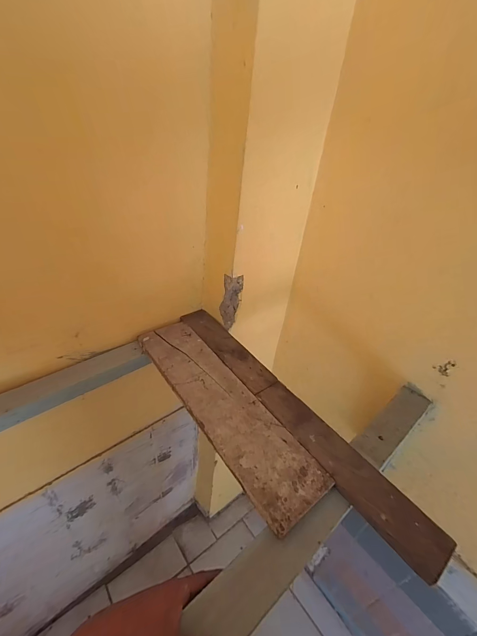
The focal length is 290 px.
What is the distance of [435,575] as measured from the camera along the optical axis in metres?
0.36

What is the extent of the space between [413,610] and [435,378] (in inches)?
30.68

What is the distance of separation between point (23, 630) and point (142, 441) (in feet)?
2.52

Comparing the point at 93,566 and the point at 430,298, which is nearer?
the point at 430,298

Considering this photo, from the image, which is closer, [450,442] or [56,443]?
[450,442]

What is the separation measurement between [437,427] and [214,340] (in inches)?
20.95

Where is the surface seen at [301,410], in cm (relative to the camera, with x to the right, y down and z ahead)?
(12.0, 17.7, 54.7)

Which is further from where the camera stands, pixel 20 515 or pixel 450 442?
pixel 20 515

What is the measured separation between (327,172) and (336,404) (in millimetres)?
607

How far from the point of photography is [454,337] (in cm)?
56.4

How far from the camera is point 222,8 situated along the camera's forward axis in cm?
47.6

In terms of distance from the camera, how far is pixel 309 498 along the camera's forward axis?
42.2cm

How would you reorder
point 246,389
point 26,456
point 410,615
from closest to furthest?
point 246,389, point 26,456, point 410,615

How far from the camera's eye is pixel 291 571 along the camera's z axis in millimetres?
371

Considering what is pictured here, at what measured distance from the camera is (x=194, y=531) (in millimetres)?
1285

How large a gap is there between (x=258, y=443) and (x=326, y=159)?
629 mm

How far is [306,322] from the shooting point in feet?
2.77

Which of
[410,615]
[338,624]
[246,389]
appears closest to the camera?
[246,389]

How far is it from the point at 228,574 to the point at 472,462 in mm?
557

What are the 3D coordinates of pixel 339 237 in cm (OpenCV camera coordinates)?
(24.9, -19.8, 70.0)

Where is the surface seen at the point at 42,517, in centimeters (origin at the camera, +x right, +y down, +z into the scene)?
(-51.9, 52.7, 75.6)

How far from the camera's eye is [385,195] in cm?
62.5

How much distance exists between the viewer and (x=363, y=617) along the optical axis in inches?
41.05
